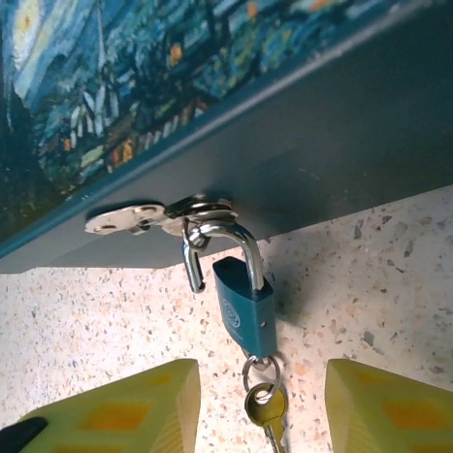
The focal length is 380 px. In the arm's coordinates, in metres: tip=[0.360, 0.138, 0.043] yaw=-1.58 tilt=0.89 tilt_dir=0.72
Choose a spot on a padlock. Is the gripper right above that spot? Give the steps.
Padlock: pixel (242, 288)
Spot straight below the gripper: (329, 360)
Error right in the picture ≈ -0.010 m
Error up in the picture ≈ 0.022 m
Picture right, in the arm's axes = (cos(yaw), sin(yaw)) = (cos(-1.58), sin(-1.58)) = (-0.009, -1.000)
Picture up, in the arm's axes = (-sin(yaw), cos(yaw)) = (1.000, -0.009)
Move = error right × picture right + error up × picture up = -0.010 × (-0.009, -1.000) + 0.022 × (1.000, -0.009) = (0.022, 0.010) m
Target = tip + move = (0.360, 0.138) + (0.022, 0.010) = (0.382, 0.148) m
Distance to move = √(0.022² + 0.010²) = 0.024 m
Lined up (within 0.02 m)? 0.024 ≥ 0.02, so no
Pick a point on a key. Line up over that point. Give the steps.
Key: pixel (267, 416)
Spot straight below the gripper: (329, 360)
Error right in the picture ≈ -0.022 m
Error up in the picture ≈ -0.020 m
Picture right, in the arm's axes = (cos(yaw), sin(yaw)) = (cos(-1.58), sin(-1.58)) = (-0.009, -1.000)
Picture up, in the arm's axes = (-sin(yaw), cos(yaw)) = (1.000, -0.009)
Move = error right × picture right + error up × picture up = -0.022 × (-0.009, -1.000) + (-0.020) × (1.000, -0.009) = (-0.020, 0.022) m
Target = tip + move = (0.360, 0.138) + (-0.020, 0.022) = (0.340, 0.160) m
Distance to move = √((-0.020)² + 0.022²) = 0.030 m
Already lined up (within 0.02 m)? 0.030 ≥ 0.02, so no
